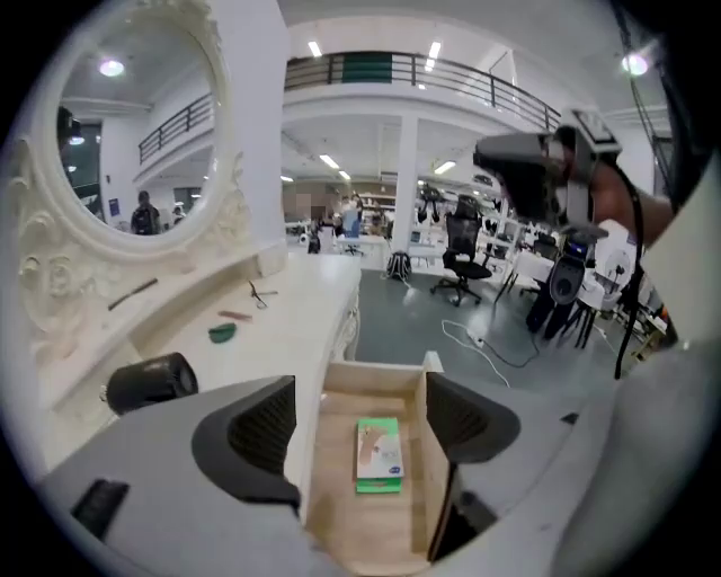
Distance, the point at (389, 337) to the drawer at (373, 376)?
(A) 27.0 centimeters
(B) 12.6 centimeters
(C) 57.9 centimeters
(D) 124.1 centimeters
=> (D) 124.1 centimeters
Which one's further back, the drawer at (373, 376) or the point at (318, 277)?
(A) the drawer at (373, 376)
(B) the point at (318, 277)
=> (B) the point at (318, 277)
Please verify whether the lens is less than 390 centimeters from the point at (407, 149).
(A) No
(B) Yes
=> (B) Yes
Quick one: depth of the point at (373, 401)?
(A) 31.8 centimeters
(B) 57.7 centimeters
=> (A) 31.8 centimeters
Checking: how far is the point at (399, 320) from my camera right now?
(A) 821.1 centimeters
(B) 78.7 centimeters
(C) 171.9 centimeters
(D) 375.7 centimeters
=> (C) 171.9 centimeters
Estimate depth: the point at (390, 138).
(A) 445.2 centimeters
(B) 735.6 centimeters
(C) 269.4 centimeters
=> (C) 269.4 centimeters
